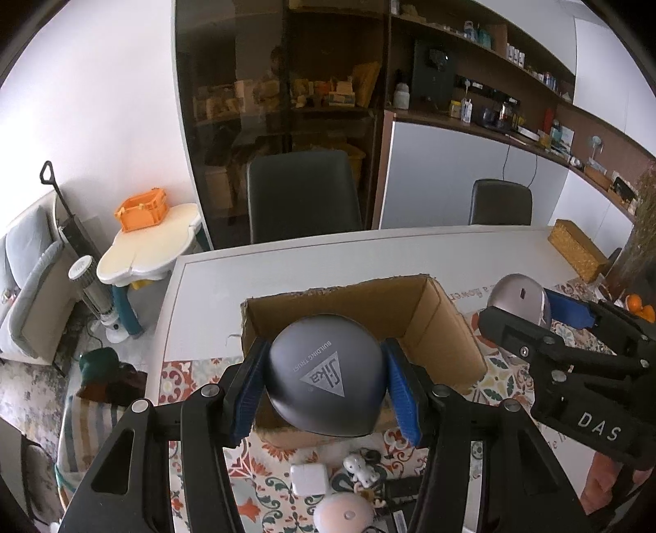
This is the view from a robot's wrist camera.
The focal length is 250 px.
Looking through the camera, the spot at pixel (244,433) is about 73 millimetres away.
The spot at pixel (513,116) appears at a camera distance of 983 millimetres.
Measured from the camera, the spot at pixel (224,278) is 511 millimetres away.
